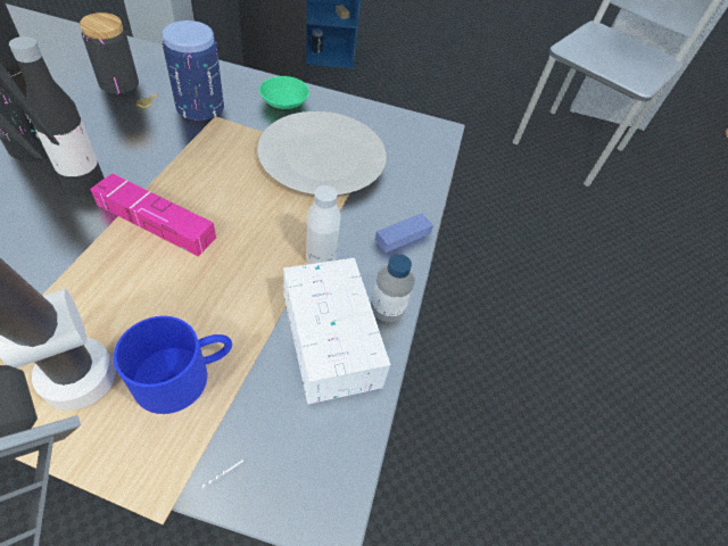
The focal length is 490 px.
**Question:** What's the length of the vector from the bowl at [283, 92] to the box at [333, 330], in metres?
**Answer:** ~0.599m

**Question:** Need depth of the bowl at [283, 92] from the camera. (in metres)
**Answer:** Somewhere near 0.997m.

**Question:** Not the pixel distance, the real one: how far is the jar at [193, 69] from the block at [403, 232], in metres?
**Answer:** 0.448m

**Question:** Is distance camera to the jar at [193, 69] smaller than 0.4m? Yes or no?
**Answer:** No.

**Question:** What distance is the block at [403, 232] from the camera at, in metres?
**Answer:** Looks like 0.780m.

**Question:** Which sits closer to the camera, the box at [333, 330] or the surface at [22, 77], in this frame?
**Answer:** Looks like the box at [333, 330].

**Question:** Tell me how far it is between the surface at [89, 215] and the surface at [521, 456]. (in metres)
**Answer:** Around 1.270m.

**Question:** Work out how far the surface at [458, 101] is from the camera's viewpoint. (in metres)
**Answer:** About 2.505m from the camera.

